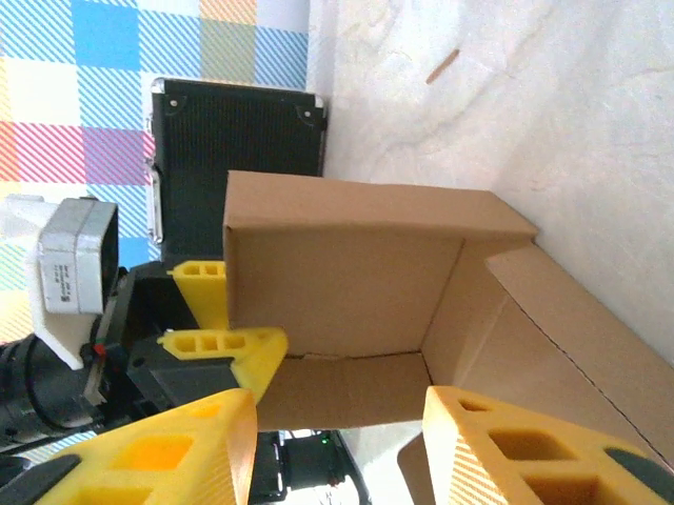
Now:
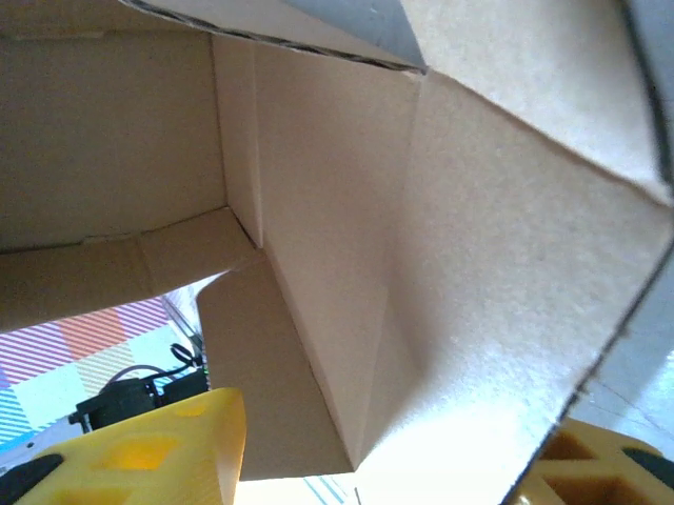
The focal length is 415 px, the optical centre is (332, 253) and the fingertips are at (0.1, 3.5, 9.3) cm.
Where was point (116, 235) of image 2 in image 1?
[328, 355]
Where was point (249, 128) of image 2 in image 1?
[476, 326]
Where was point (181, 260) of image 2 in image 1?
[376, 396]
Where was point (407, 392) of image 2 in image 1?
out of view
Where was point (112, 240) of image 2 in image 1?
[324, 359]
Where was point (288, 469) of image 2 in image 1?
out of view
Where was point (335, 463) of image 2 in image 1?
out of view
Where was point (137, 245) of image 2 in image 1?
[342, 371]
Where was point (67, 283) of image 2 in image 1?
[290, 397]
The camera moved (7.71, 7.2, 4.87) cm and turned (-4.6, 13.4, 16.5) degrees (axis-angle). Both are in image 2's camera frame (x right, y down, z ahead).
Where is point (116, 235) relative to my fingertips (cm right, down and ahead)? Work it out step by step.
Same point in image 1: (328, 355)
Lens distortion: small
With the camera's turn undone = (328, 355) rotated by (4.6, -13.4, -16.5) degrees = (256, 333)
Shift in x = 256 - 116 = 140 px
Pixels from centre = 256 - 332 = -76 px
Depth = (focal length * move right - pixels from centre * move ahead) / shift = (415 * 7.71 - (-76) * 4.87) / 140 = (3199.65 - (-370.12)) / 140 = 3569.77 / 140 = 25.5 cm
Right of the camera ~ -13.4 cm
Down from the camera ~ -1.2 cm
Offset = (right, down, depth) - fingertips = (-13.4, -1.2, 25.5) - (0.1, 3.5, 9.3) = (-13.5, -4.7, 16.2) cm
Between the fingers? no
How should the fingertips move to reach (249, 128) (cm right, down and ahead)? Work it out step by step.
Same point in image 1: (476, 326)
Lens distortion: small
With the camera's turn undone = (476, 326) rotated by (4.6, -13.4, -16.5) degrees = (383, 262)
Shift in x = 383 - 249 = 134 px
Pixels from centre = 383 - 332 = 51 px
Depth = (focal length * move right - pixels from centre * move ahead) / shift = (415 * 7.71 - 51 * 4.87) / 134 = (3199.65 - 248.37) / 134 = 2951.28 / 134 = 22.0 cm
Right of the camera = (x - centre x) * depth / focal length = (249 - 332) * 22.0 / 415 = -4.4 cm
Down from the camera = (y - centre y) * depth / focal length = (128 - 253) * 22.0 / 415 = -6.6 cm
Offset = (right, down, depth) - fingertips = (-4.4, -6.6, 22.0) - (0.1, 3.5, 9.3) = (-4.5, -10.1, 12.7) cm
Between the fingers? no
